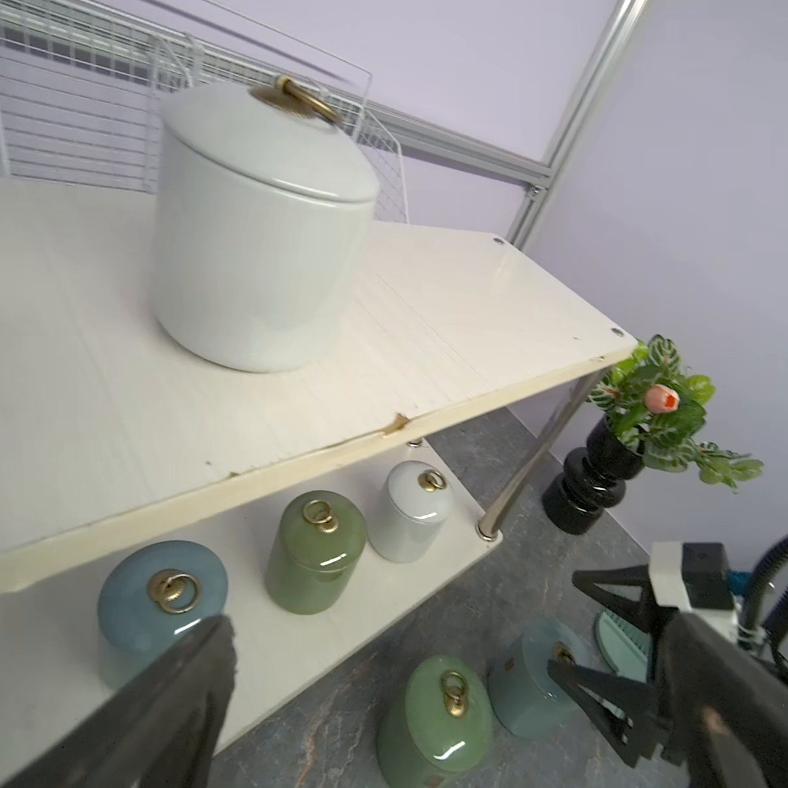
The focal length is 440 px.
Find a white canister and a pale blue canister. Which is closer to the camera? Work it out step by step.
White canister: pixel (266, 178), depth: about 13.4 cm
Pale blue canister: pixel (165, 586), depth: about 28.7 cm
Comparison: 13.4 < 28.7
Answer: white canister
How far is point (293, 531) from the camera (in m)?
0.361
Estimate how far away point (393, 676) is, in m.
0.452
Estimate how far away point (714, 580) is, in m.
0.269
